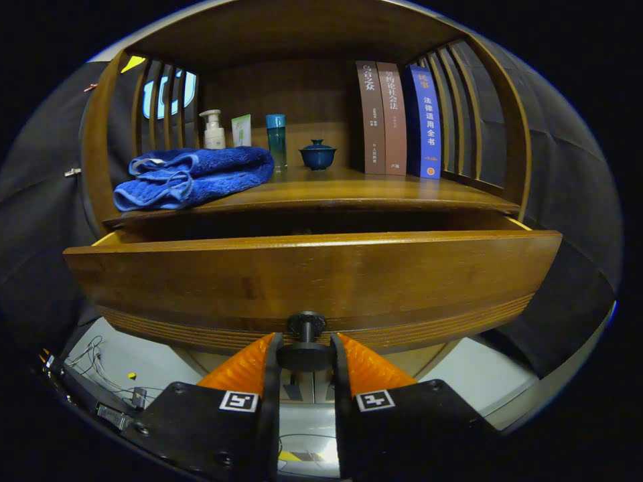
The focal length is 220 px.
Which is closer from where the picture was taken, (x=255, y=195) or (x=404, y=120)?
(x=255, y=195)

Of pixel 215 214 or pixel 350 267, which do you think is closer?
pixel 350 267

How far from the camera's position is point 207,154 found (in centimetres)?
20.1

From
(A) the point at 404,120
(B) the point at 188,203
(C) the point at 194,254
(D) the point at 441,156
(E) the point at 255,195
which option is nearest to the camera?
(C) the point at 194,254

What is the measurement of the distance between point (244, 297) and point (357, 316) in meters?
0.079

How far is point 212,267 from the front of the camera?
126mm

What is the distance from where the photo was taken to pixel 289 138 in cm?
45.6

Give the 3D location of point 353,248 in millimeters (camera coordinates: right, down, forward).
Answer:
(18, 5, 124)

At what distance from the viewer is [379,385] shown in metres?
0.074

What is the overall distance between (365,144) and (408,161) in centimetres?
9.4

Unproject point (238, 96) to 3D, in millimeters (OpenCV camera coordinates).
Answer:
(-194, -412, 392)

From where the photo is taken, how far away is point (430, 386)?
0.060m

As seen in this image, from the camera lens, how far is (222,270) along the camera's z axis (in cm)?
12.7

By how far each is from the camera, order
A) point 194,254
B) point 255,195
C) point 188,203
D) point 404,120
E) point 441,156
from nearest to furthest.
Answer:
1. point 194,254
2. point 188,203
3. point 255,195
4. point 404,120
5. point 441,156

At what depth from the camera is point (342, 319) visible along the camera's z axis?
14.4cm

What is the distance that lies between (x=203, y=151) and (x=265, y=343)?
0.744 ft

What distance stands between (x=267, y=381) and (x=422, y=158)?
1.277ft

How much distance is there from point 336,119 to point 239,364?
533mm

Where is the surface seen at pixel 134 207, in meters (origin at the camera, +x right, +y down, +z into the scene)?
(-0.229, -0.051, 0.195)

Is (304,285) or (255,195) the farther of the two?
(255,195)

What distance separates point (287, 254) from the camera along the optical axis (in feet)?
0.410

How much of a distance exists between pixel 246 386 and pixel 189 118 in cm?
57.2

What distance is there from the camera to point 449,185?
28.2 cm
